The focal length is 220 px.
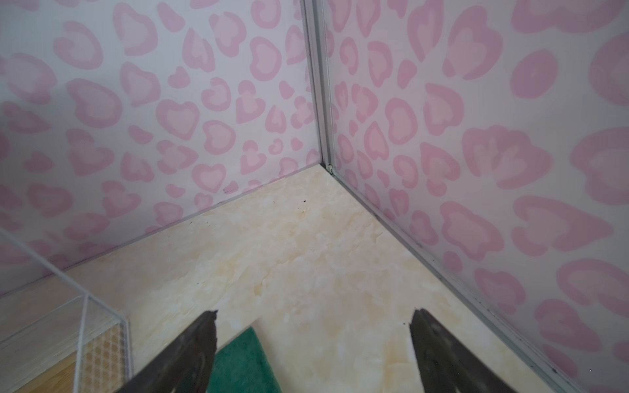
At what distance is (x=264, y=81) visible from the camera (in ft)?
1.534

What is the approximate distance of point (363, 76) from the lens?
0.398 m

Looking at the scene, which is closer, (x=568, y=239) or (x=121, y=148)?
(x=568, y=239)

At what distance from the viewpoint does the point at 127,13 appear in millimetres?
338

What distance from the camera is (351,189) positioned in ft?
1.842

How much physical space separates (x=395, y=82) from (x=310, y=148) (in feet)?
0.957

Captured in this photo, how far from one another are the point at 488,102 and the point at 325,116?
1.143 feet

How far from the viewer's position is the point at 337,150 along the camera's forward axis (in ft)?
1.928

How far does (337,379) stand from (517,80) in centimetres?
35.0

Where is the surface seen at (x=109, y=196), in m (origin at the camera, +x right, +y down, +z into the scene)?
(-0.408, -0.001, 0.441)

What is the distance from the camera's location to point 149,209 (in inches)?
19.15

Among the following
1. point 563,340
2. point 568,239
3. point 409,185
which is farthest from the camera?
point 409,185

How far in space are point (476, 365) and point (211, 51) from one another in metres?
0.509

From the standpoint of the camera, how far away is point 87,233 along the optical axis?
45.4 cm

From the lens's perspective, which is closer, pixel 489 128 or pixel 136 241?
pixel 489 128

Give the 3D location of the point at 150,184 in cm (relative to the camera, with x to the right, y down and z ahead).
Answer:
(-34.3, -2.6, 46.4)

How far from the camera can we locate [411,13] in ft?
0.922

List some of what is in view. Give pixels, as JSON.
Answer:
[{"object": "shelf", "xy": [33, 377]}]
